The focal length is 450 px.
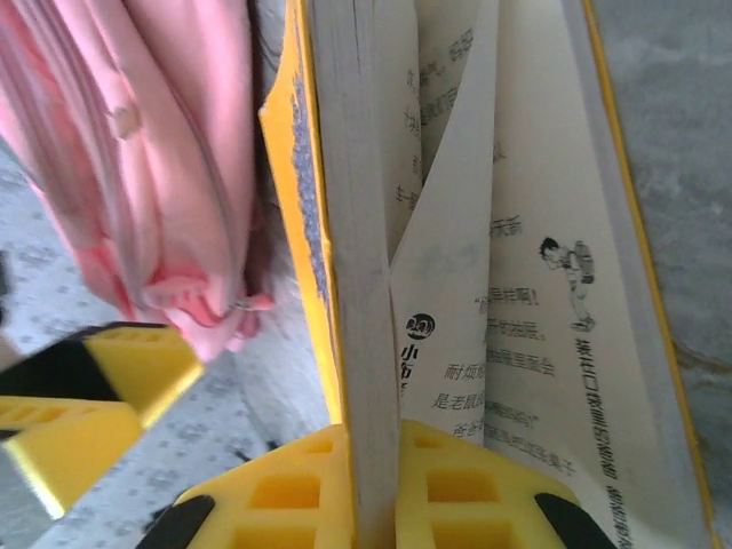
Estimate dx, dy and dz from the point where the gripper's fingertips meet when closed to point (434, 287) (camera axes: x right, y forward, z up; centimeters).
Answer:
(1.2, -0.2, 3.3)

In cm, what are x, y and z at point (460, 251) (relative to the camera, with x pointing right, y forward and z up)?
(1.9, 9.1, 0.5)

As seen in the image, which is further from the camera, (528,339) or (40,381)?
(40,381)

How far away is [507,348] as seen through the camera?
103mm

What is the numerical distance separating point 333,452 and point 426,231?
4.4 cm

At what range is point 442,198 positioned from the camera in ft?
0.283

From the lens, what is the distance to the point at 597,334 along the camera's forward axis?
0.083m

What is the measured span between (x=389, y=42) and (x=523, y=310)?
0.206ft

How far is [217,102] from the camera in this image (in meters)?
0.214

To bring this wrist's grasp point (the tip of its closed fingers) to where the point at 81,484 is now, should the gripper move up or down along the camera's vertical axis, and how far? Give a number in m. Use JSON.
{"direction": "down", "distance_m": 0.041}

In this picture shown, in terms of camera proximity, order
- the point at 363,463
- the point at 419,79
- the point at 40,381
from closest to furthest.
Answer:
the point at 363,463, the point at 419,79, the point at 40,381

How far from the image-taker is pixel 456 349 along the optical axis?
0.321ft

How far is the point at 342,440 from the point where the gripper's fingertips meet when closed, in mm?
16

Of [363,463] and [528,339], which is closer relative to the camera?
[363,463]

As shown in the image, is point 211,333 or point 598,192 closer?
point 598,192

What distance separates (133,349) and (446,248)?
0.193 metres

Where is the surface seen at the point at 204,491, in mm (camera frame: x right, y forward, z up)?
(-24, 66, -32)

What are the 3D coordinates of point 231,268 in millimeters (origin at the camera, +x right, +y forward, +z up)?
(-85, 279, 4)

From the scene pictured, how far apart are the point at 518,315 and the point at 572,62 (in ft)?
0.166

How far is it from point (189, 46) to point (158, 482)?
75.1cm

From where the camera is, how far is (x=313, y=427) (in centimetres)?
35.3

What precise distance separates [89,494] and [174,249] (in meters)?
0.644

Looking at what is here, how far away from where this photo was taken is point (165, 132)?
0.209 meters

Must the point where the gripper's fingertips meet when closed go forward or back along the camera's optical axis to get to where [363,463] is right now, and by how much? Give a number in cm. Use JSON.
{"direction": "back", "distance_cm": 3.3}

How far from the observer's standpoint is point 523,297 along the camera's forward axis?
3.78 inches

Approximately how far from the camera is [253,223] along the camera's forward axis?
0.319 m

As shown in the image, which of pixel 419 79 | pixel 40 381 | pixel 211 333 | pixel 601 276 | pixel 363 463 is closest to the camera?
pixel 363 463
